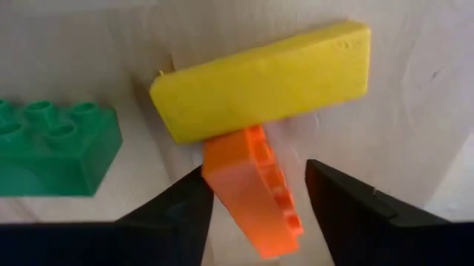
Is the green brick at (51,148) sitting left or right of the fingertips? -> left
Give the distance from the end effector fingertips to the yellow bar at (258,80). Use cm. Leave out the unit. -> 4.5
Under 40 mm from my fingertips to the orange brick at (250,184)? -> Yep
